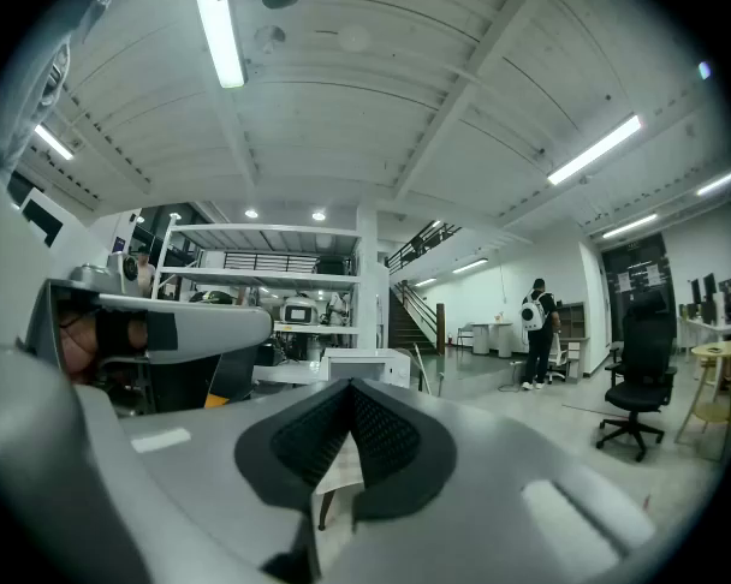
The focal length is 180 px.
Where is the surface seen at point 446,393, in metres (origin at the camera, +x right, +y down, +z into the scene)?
(1.108, 1.371, 2.173)

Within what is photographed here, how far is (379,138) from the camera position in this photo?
1534 mm

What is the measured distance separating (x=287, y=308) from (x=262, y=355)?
0.49 metres

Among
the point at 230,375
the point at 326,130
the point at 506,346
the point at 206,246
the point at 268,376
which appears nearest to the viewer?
the point at 230,375

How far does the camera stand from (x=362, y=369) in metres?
1.10

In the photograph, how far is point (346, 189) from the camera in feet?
7.05

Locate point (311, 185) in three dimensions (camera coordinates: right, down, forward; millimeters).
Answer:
(-669, -1356, 2058)

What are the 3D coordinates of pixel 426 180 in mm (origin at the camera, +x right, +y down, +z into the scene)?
(800, -1444, 2100)

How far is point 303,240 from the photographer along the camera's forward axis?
1690 millimetres

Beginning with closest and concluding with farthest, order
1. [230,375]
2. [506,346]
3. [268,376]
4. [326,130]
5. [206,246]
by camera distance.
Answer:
[230,375] → [268,376] → [326,130] → [206,246] → [506,346]

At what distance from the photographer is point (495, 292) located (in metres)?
3.84

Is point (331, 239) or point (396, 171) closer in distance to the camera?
point (331, 239)

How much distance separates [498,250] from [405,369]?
14.467ft

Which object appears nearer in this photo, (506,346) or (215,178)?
(215,178)

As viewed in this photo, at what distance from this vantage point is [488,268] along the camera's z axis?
13.313 ft

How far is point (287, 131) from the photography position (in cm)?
136.7

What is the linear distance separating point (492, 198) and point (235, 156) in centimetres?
337.3

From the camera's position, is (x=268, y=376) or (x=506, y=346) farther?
(x=506, y=346)

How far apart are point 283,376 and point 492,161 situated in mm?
3084

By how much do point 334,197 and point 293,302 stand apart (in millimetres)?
1444

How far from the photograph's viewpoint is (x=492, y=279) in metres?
3.94

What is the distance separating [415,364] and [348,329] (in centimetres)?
85.6

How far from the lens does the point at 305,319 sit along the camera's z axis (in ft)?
4.90
